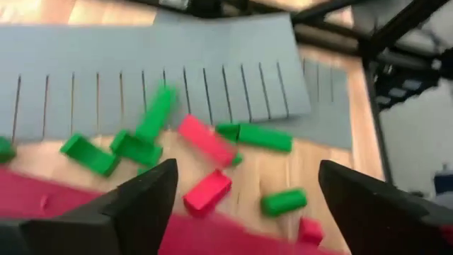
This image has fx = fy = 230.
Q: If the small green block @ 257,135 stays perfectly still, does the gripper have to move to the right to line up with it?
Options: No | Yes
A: Yes
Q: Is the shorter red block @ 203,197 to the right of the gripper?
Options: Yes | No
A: No
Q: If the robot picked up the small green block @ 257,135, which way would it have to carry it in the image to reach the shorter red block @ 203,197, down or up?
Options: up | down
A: down
